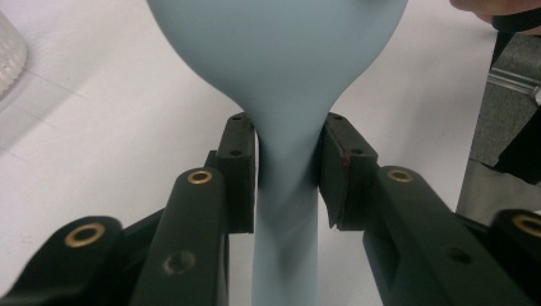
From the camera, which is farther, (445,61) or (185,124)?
(445,61)

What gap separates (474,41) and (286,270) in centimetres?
27.1

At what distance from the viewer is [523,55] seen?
1223 millimetres

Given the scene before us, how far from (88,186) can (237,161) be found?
0.155 meters

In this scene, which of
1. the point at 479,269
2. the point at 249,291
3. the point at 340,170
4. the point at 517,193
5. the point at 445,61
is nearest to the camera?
the point at 479,269

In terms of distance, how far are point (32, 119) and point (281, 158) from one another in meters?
0.221

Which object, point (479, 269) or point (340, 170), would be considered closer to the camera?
point (479, 269)

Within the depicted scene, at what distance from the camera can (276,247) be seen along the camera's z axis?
0.096m

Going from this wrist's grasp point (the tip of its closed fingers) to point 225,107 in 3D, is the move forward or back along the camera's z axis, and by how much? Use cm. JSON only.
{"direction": "forward", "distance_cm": 10.6}

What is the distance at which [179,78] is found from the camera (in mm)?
228

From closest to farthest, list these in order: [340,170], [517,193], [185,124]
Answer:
1. [340,170]
2. [185,124]
3. [517,193]

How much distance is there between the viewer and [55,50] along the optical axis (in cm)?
24.7

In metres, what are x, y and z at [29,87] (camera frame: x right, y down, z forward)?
(-0.198, -0.054, 0.226)

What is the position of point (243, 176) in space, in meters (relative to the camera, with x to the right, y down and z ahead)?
(-0.008, 0.007, 0.081)

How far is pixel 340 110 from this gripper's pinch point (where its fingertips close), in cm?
11.8

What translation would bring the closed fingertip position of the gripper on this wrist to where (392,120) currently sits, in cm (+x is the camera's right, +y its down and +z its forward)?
(8.6, -2.0, 9.8)

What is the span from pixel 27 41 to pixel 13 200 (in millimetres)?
161

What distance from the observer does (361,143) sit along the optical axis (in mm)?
87

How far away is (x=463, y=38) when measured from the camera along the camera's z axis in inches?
9.75

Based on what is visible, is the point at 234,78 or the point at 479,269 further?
the point at 234,78

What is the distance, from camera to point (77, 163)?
0.193 meters

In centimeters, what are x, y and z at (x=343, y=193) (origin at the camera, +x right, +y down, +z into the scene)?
(2.1, 1.2, 8.1)

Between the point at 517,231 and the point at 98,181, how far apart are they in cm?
21.2

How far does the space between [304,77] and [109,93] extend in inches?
7.83

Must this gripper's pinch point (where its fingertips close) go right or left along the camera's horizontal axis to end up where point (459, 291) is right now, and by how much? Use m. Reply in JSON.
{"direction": "right", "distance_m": 0.026}

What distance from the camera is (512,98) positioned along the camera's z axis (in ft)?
3.662

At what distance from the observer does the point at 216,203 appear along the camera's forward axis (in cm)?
6.7
